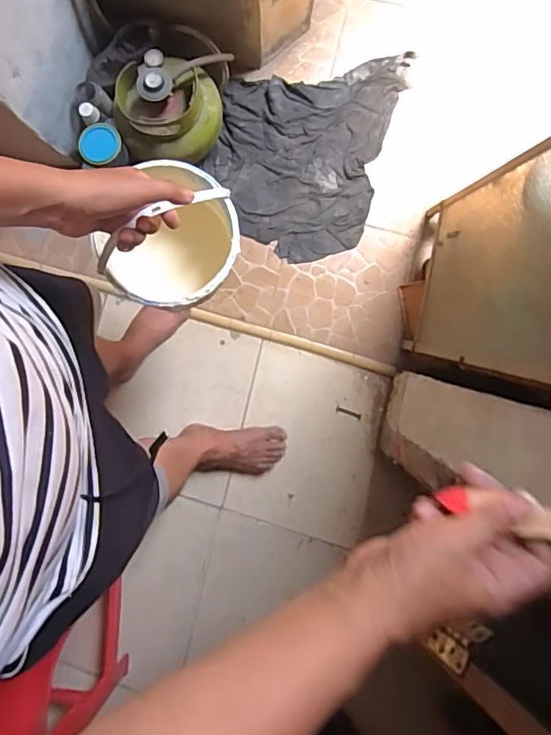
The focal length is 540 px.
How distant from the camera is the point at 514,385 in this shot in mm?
784

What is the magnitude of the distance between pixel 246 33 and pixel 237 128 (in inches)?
9.67

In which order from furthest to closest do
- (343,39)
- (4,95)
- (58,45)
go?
(343,39) > (58,45) > (4,95)

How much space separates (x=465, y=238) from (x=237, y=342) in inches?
22.44

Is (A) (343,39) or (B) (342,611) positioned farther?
(A) (343,39)

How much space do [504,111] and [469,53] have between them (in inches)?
7.20

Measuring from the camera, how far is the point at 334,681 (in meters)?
0.402

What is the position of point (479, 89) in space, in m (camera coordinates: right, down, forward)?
(0.545, -0.746, 1.351)

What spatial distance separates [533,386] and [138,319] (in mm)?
868

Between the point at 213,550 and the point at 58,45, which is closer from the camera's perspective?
the point at 58,45

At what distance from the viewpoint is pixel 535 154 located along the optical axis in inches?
31.60

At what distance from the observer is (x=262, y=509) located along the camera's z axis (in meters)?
1.364

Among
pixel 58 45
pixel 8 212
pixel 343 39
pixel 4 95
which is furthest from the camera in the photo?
pixel 343 39

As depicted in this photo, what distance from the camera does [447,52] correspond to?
133.1 cm

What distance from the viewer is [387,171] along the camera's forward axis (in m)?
1.304

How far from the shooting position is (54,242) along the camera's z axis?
1.292 m

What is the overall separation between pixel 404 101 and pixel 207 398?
885mm

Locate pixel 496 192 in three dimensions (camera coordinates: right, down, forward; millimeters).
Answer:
(372, -310, 921)

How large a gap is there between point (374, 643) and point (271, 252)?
3.344 ft

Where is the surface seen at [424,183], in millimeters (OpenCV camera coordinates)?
(375, -480, 1343)

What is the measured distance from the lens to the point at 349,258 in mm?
1328

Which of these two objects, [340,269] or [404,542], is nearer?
[404,542]

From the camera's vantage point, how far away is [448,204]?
1.161m
